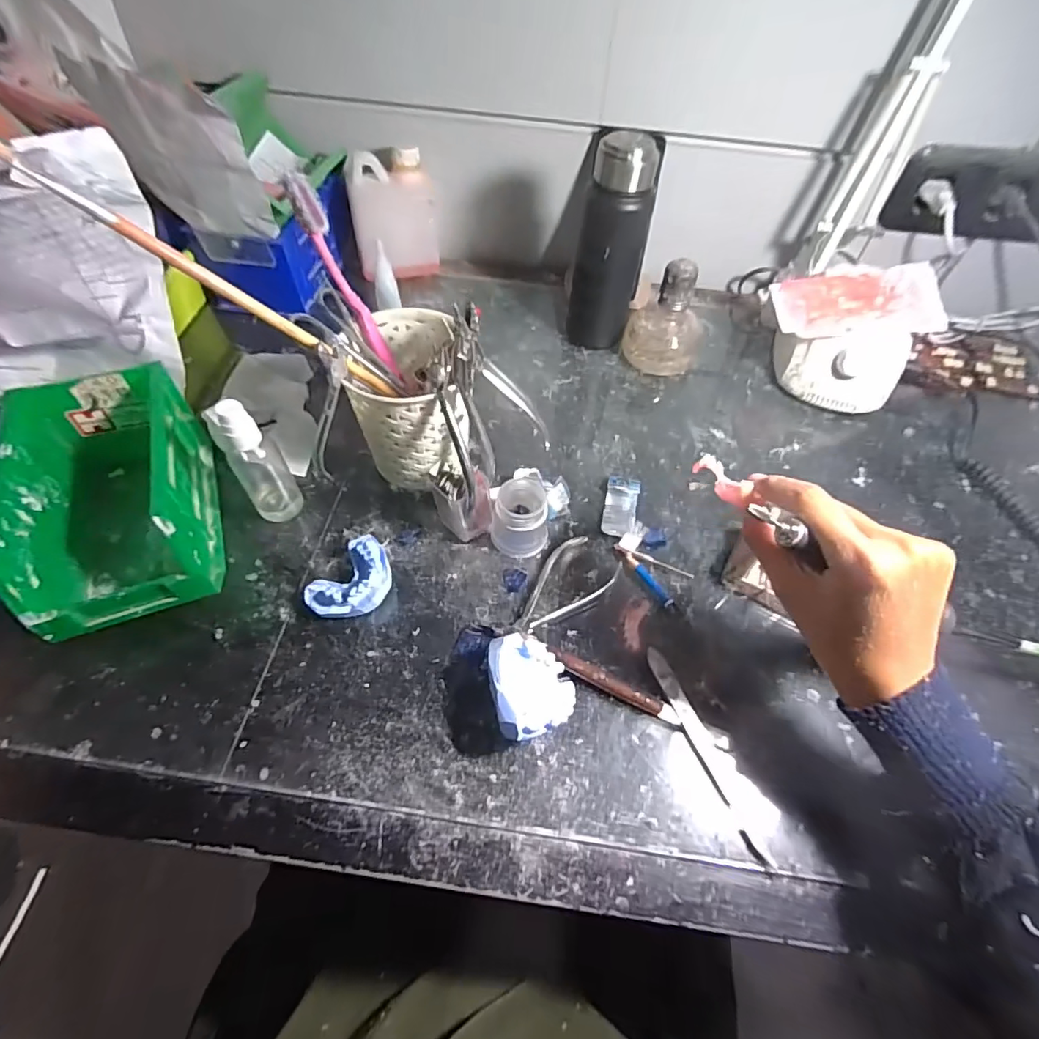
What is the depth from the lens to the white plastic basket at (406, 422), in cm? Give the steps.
Opposite edges: (391, 309), (420, 492)
Real span across the line of sight ≈ 14.8 cm
Apparent span = sqrt((420 - 391)^2 + (492 - 309)^2) = 185 px
Focal length ≈ 510 px
Distance from the camera = focal length * real span / apparent span = 510 * 14.8 / 185 = 40.8 cm
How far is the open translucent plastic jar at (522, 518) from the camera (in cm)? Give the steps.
Opposite edges: (520, 478), (520, 559)
Real span across the line of sight ≈ 6.2 cm
Apparent span = 559 - 478 = 81 px
Distance from the camera = focal length * real span / apparent span = 510 * 6.2 / 81 = 39.0 cm
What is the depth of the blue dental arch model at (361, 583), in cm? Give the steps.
Opposite edges: (384, 548), (317, 616)
Real span across the line of sight ≈ 6.9 cm
Apparent span = sqrt((384 - 317)^2 + (616 - 548)^2) = 95 px
Distance from the camera = focal length * real span / apparent span = 510 * 6.9 / 95 = 37.0 cm
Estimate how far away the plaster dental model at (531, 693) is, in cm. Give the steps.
Opposite edges: (517, 631), (517, 742)
Real span across the line of sight ≈ 7.1 cm
Apparent span = 742 - 631 = 111 px
Distance from the camera = focal length * real span / apparent span = 510 * 7.1 / 111 = 32.6 cm
